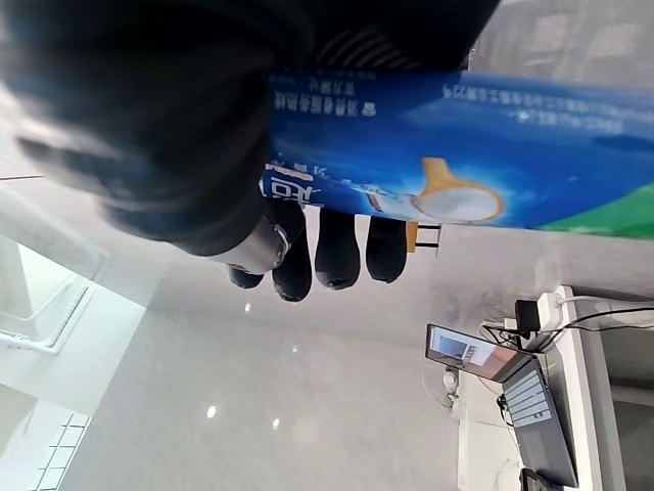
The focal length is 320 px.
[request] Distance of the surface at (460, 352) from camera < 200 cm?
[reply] yes
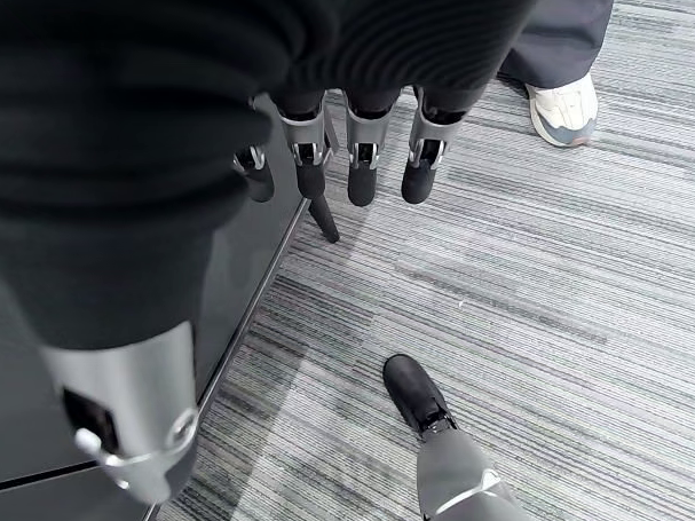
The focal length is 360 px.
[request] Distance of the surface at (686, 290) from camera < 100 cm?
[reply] yes
